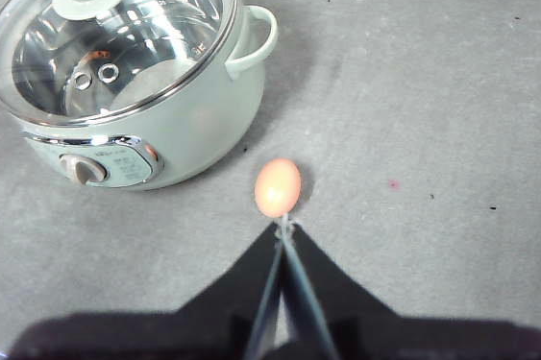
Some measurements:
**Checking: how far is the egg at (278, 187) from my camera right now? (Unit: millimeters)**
From where the picture was taken, the egg at (278, 187) is about 395 mm away.

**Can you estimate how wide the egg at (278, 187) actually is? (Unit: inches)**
The egg at (278, 187) is roughly 1.7 in across.

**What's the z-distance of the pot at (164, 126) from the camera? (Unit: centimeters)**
The z-distance from the camera to the pot at (164, 126) is 35.9 cm.

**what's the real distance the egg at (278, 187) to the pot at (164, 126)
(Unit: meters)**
As the crow flies, the egg at (278, 187) to the pot at (164, 126) is 0.114 m.

